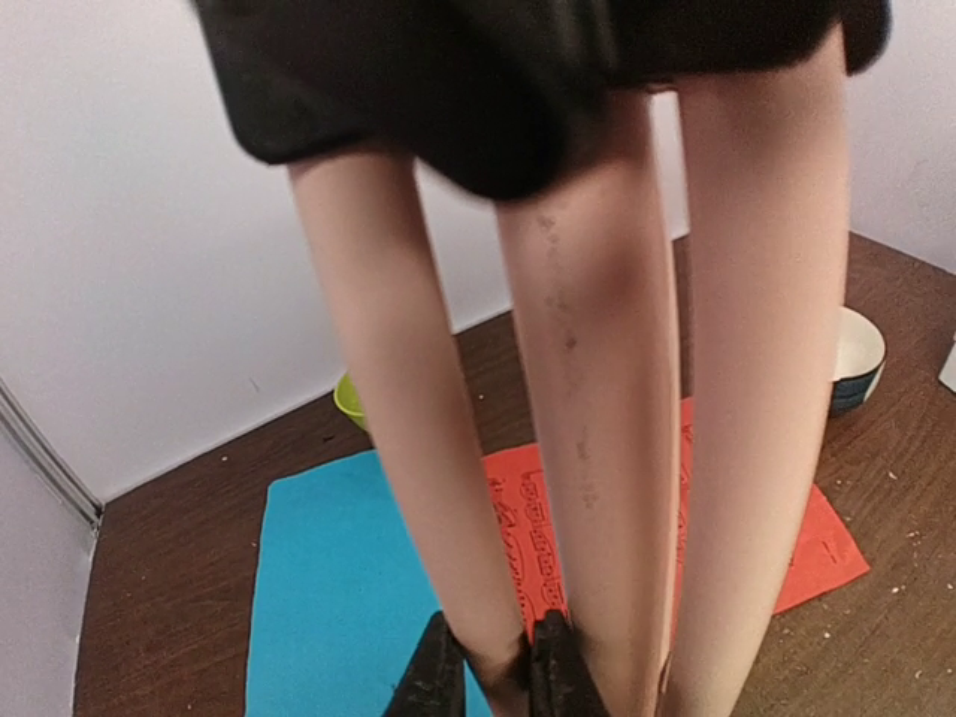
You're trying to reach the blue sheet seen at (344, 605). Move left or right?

left

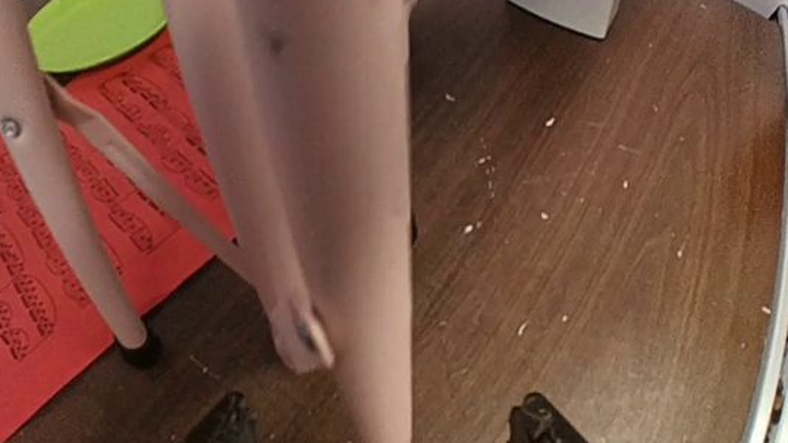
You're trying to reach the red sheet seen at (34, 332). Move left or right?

left

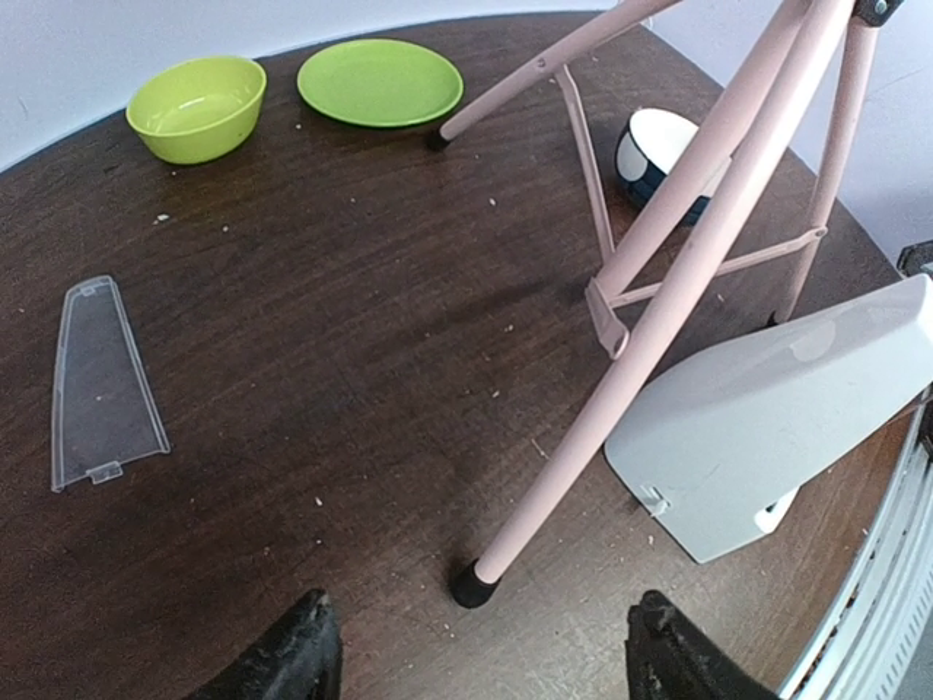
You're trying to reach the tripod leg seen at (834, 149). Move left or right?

right

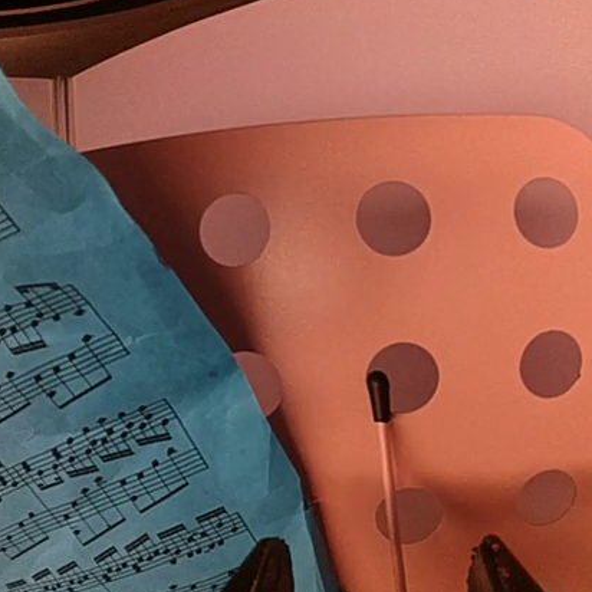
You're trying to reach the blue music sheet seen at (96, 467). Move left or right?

left

